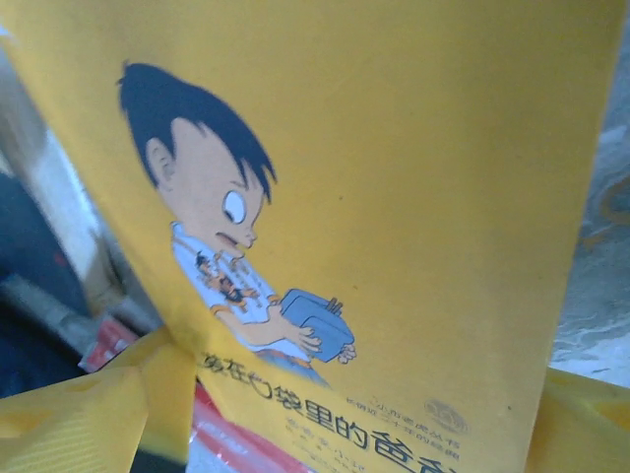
How far is point <52, 171> from me, looking through this camera in centimetres? Answer in JSON. -> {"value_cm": 14.0}
Between point <79, 368> and point <208, 175>, which is nearer the lens? Answer in JSON. -> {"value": "point <208, 175>"}
Point <79, 368> is how far from point <366, 282> in centimetres? Answer in JSON. -> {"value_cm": 29.9}
Distance between point <429, 78> and point <338, 260> please
I need it in centimetres. Answer in JSON. -> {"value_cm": 4.7}
I'd like the distance from the camera to point <366, 282>. I need it in centimetres. Answer in JSON. -> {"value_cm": 9.4}
What depth would a depth sensor at the camera report for point <338, 260> in centimetres? Answer in JSON. -> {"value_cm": 9.5}
Tell me the distance from the camera to point <429, 78>. I need it in centimetres. Answer in JSON. -> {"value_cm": 6.2}
Compute the depth of point <242, 243> in camera coordinates. I need it in centimetres. Answer in JSON. -> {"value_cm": 11.0}
